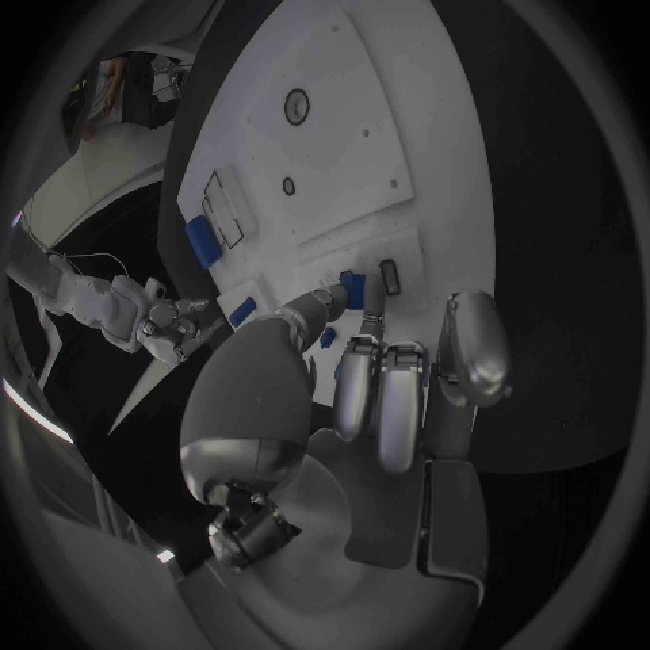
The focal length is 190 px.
Query: distance from camera to the short blue peg located at (x=351, y=283)?
[A] 0.258 metres
[B] 0.137 metres
Result: [B] 0.137 metres
Query: Give me the range from the camera to the point at (x=434, y=224).
[A] 0.196 metres
[B] 0.370 metres
[C] 0.700 metres
[D] 0.104 metres
Result: [D] 0.104 metres
Query: What's the camera depth reading for the point at (x=253, y=267)?
[A] 1.769 metres
[B] 0.223 metres
[C] 0.886 metres
[D] 0.444 metres
Result: [B] 0.223 metres
Query: How far off is the point at (x=429, y=297) from whoever took this picture?
[A] 0.038 metres
[B] 0.245 metres
[C] 0.071 metres
[D] 0.132 metres
Result: [D] 0.132 metres
